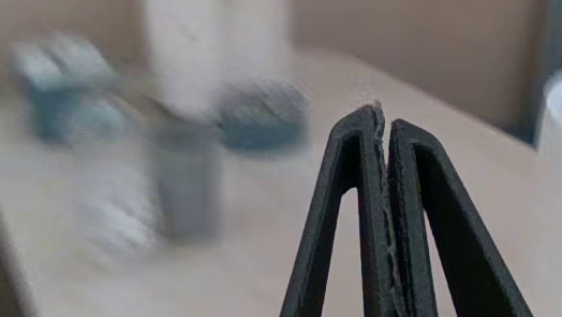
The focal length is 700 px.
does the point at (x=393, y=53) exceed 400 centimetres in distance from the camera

nope

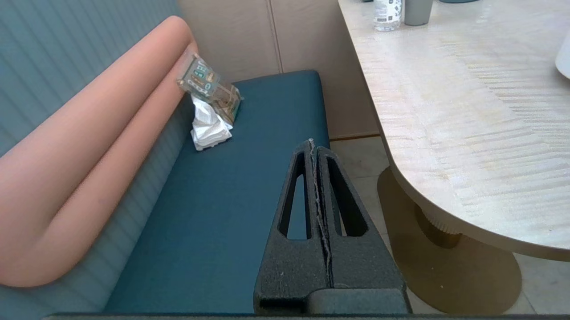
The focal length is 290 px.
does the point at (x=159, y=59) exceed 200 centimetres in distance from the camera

nope

